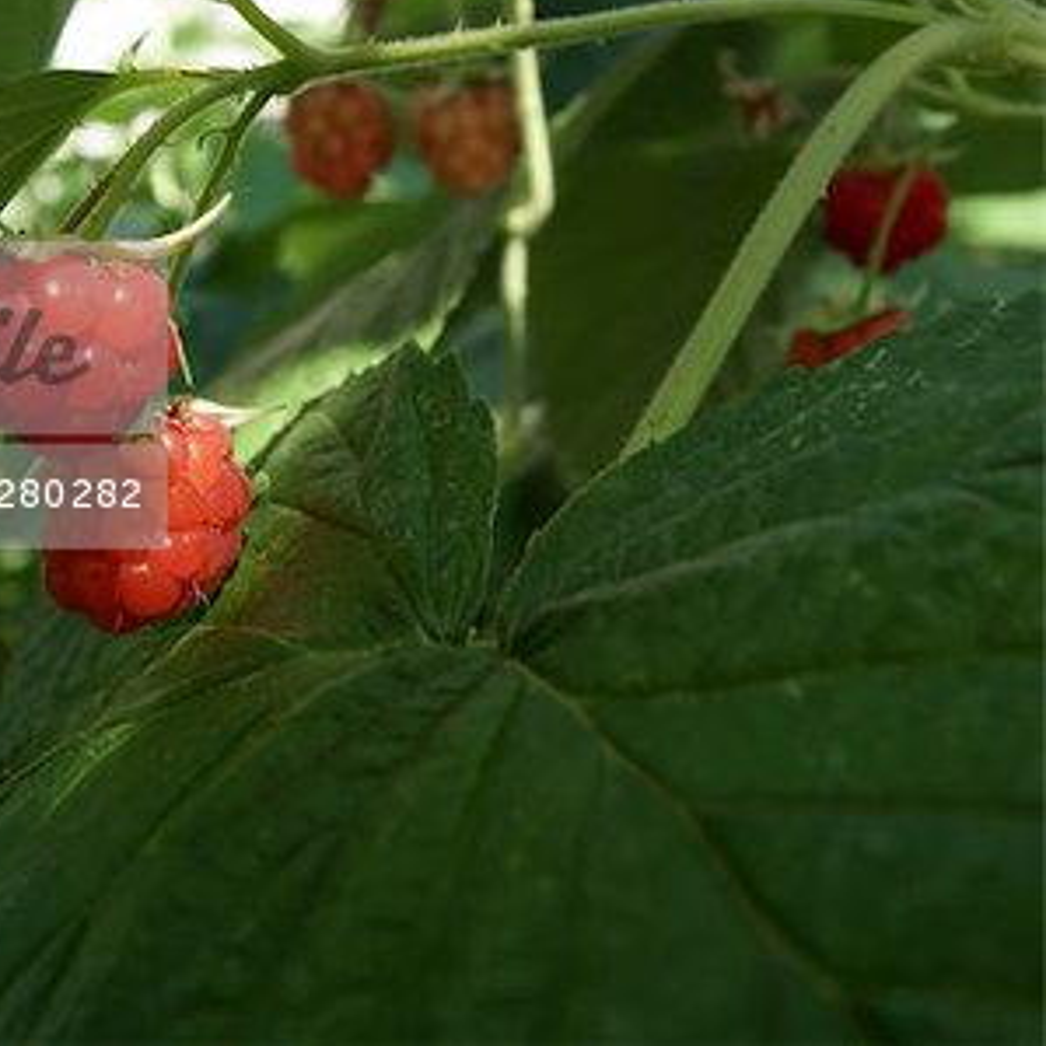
what is distance of the green stem near x=442, y=57 to the camera
Report lengths in cm. No need to be exact.

32 cm

i need the depth for the ripe red raspberry near x=36, y=330
Report lengths in cm. No need to be exact.

31 cm

Please report the distance between the lens and the berry stalk near x=533, y=131. Report lengths in cm. No need to be exact.

41 cm

is the spot at pixel x=362, y=767 further away than 10 cm from cam

yes

Tell me the distance from the viewpoint to the spot at pixel x=1037, y=358. Report lengths in cm. No need to be exact.

28 cm

dist the green stem near x=442, y=57 to the ripe red raspberry near x=36, y=330 (cm)? No need to be exact.

4 cm

How much is the distance from the spot at pixel x=823, y=449 to the berry stalk near x=533, y=131 (cm)? No need to be exact.

13 cm

What's the as-the-crow-flies distance from the spot at pixel x=949, y=397 to the spot at pixel x=362, y=767 (cm)? No need to be exact.

5 cm

